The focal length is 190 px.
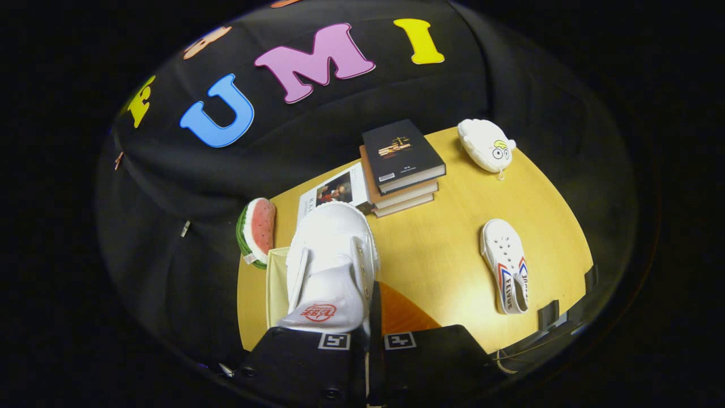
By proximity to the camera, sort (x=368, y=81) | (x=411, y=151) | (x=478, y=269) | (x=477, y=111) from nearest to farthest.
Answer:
(x=478, y=269) < (x=411, y=151) < (x=368, y=81) < (x=477, y=111)

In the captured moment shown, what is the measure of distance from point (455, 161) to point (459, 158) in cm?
2.2

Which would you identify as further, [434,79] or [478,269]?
[434,79]

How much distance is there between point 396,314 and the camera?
9.2cm

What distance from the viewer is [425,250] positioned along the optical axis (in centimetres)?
41.5

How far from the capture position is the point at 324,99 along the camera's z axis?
0.536 m

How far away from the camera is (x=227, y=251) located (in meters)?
0.930

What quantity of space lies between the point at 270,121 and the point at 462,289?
838mm

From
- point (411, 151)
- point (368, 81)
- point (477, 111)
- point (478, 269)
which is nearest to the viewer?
point (478, 269)

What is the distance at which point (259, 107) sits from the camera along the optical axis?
18.93 inches

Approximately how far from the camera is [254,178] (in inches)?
28.44

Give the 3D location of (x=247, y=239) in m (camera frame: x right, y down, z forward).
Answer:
(-0.395, 0.106, 0.513)

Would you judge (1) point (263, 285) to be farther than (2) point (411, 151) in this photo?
Yes

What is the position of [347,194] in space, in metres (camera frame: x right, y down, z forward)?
(-0.057, -0.054, 0.507)

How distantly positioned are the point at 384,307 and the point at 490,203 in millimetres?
440

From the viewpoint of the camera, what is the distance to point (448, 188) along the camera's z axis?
481 millimetres

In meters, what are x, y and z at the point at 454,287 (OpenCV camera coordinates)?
(0.187, 0.189, 0.340)

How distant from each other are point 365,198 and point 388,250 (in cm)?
16.1

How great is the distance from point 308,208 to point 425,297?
0.442 metres

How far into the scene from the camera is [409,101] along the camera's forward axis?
0.598 meters

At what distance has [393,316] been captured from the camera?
0.291ft

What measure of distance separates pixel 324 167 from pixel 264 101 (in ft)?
1.399
